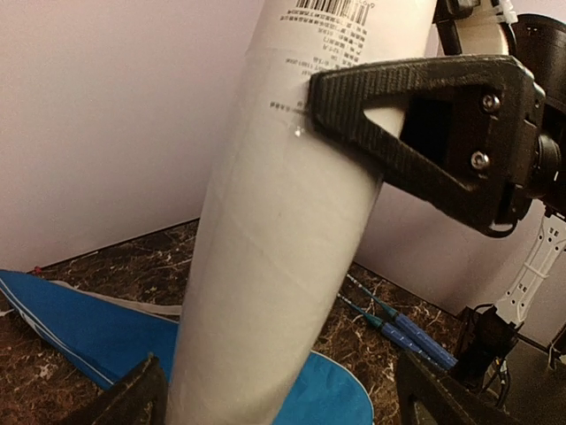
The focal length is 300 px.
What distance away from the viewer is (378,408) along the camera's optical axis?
1.274ft

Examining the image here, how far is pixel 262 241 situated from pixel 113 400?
0.217 ft

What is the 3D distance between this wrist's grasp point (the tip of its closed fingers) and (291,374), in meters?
0.03

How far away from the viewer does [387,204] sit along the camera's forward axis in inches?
29.93

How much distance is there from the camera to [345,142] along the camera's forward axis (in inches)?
3.46

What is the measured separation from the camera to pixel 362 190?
0.320 ft

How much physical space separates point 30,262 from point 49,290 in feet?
0.52

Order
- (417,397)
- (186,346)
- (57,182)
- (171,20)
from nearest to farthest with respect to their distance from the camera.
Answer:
1. (417,397)
2. (186,346)
3. (57,182)
4. (171,20)

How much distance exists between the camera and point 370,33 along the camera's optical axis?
0.265 feet

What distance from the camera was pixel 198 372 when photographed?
111 mm

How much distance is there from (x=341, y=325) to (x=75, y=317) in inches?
18.74

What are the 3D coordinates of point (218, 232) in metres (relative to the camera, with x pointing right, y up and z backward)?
(-0.019, -0.006, -0.103)

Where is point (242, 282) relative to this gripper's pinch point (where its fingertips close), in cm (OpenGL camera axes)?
(-1.4, 3.1, -0.9)

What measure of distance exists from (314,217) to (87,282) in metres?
0.57

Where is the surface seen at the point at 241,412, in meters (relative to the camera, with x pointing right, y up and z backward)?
(-0.014, -0.084, -0.110)

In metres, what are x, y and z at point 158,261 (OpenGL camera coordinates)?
(-0.251, -0.103, -0.617)

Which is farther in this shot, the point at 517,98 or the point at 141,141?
the point at 141,141

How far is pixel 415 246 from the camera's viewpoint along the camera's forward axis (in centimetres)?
73.4

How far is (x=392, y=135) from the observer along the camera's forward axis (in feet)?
0.29

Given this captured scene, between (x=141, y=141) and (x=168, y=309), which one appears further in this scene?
(x=141, y=141)

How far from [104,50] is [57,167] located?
247mm

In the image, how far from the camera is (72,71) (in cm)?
43.2

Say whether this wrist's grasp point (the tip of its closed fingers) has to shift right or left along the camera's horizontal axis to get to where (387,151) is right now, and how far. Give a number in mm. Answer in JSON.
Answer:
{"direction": "right", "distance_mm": 32}

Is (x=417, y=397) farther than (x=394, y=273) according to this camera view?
No

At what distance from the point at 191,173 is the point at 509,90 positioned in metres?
0.76

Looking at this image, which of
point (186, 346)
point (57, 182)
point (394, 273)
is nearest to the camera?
point (186, 346)

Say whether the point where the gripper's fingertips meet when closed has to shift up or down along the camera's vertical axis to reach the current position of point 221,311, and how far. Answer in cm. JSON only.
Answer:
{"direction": "up", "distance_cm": 1.9}
